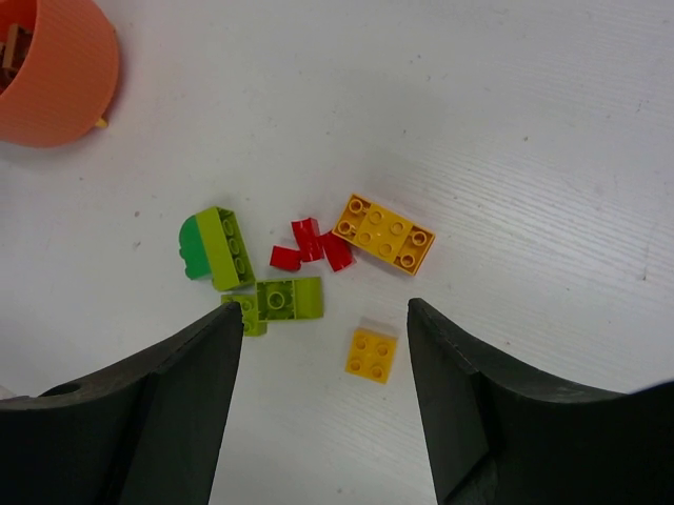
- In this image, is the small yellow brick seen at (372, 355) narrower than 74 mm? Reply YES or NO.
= YES.
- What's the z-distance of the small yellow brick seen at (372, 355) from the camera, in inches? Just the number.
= 11.8
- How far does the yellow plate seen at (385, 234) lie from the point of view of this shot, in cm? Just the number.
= 27.9
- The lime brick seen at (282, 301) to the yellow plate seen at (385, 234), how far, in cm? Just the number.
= 9.3
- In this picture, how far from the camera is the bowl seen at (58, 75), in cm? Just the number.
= 30.2
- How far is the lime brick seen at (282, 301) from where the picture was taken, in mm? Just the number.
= 311
